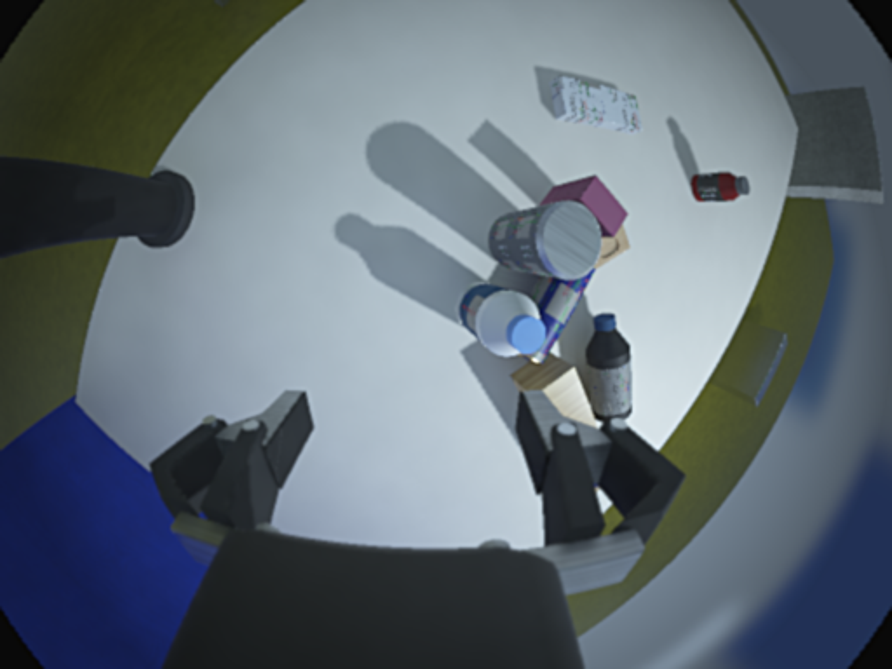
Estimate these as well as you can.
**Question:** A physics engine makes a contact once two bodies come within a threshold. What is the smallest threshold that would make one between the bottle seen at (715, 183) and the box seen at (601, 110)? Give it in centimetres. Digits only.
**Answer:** 14.9

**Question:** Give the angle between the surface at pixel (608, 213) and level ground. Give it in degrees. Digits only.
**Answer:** 1

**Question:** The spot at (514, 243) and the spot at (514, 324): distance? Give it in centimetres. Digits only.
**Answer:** 8.1

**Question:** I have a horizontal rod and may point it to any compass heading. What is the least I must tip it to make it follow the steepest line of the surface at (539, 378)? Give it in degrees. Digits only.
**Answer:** 89

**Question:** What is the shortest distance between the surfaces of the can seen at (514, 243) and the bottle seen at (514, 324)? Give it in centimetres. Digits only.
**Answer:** 2.4

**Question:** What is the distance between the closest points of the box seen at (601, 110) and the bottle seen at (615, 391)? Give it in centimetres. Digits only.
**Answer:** 24.9

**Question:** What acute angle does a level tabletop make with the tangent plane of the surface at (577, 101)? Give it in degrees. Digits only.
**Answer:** 0

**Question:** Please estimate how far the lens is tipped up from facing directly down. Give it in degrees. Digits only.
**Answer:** 19

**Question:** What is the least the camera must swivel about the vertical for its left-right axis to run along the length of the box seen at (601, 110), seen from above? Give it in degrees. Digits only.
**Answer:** 6

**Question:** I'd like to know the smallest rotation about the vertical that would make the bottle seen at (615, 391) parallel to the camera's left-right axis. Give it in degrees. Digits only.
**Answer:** 73

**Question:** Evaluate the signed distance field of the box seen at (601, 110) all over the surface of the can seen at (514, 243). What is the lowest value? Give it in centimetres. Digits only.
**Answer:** 13.9

